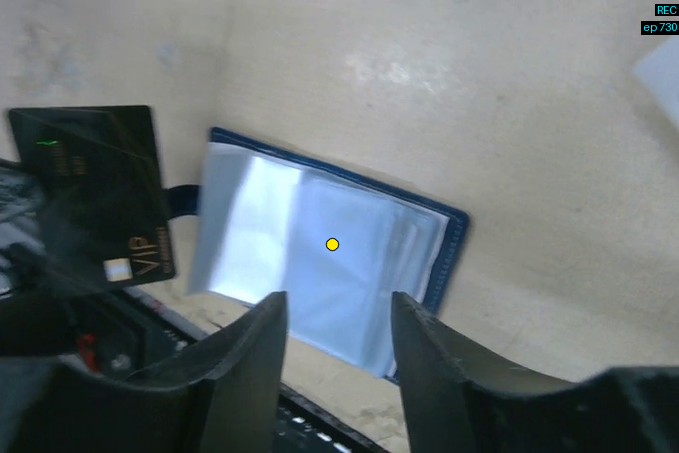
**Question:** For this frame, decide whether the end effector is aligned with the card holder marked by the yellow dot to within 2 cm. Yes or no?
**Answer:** No

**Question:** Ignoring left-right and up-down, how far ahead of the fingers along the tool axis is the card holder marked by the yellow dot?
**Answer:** The card holder marked by the yellow dot: 6.1 cm.

